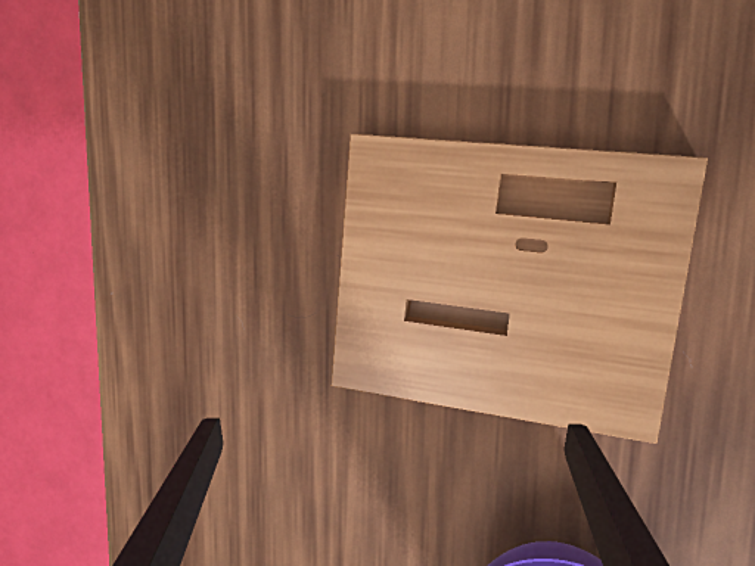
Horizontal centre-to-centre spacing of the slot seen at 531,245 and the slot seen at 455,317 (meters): 0.05
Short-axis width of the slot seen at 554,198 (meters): 0.02
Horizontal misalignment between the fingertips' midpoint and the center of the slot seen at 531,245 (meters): 0.04
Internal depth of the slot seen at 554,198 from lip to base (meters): 0.01
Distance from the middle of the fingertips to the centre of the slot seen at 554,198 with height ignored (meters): 0.06
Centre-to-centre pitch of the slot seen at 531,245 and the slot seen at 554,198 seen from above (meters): 0.02
